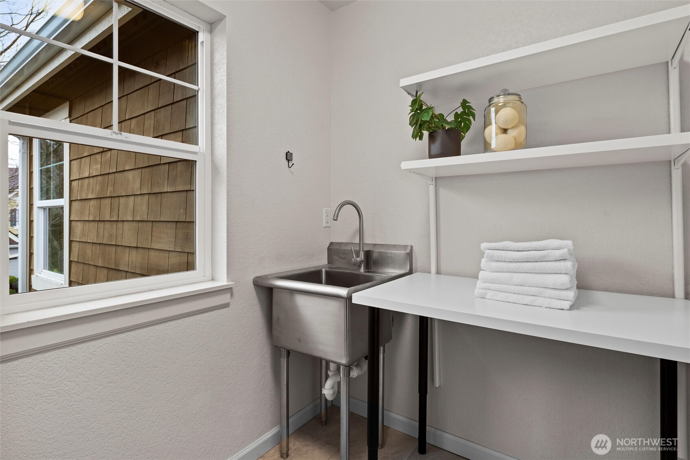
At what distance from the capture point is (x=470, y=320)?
1.04 metres

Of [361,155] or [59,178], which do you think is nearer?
[59,178]

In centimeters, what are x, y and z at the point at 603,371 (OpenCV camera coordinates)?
(100, 55, 137)

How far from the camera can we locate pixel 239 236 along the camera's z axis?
1.59 meters

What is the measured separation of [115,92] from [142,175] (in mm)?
301

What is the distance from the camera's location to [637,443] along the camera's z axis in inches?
51.7

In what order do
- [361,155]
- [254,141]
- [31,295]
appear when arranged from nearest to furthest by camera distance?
[31,295], [254,141], [361,155]

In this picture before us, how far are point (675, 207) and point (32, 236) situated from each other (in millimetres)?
2123

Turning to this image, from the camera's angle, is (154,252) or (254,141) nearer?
(154,252)

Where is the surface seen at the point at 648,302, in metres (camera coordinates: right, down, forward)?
(1.00, 0.24, 1.17)

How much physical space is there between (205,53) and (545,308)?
1644mm

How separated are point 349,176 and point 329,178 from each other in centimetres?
14

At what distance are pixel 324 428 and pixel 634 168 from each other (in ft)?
6.04

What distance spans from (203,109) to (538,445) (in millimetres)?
2028

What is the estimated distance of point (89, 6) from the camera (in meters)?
1.22

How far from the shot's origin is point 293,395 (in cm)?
187

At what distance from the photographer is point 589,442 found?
139cm

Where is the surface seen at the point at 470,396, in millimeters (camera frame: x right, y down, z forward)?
(587, 780, 1650)

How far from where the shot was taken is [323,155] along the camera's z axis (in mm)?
2076

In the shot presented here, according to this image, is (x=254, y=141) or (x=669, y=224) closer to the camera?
(x=669, y=224)

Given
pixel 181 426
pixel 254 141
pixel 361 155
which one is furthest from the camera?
pixel 361 155

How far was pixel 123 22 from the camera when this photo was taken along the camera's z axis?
130cm

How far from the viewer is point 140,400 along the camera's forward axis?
1237 millimetres
